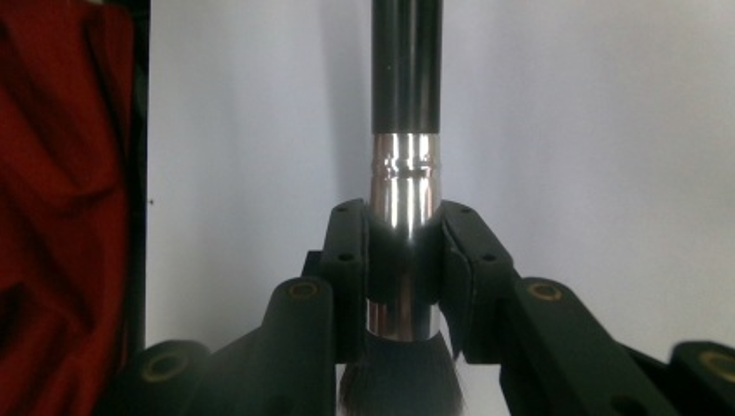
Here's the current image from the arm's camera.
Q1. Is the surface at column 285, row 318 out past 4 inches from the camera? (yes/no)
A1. no

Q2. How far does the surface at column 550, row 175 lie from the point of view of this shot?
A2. Approximately 6.3 inches.

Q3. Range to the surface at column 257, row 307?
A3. The camera is 6.3 inches from the surface at column 257, row 307.

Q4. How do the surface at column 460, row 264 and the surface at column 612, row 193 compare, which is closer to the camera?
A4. The surface at column 460, row 264 is closer to the camera.

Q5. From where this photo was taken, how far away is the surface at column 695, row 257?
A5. Somewhere near 6.0 inches.

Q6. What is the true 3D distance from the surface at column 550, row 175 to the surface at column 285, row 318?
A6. That's roughly 5.4 inches.

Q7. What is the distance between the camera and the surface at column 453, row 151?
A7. Maybe 6.5 inches.

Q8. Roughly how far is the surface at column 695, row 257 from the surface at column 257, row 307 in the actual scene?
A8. My estimate is 7.1 inches.

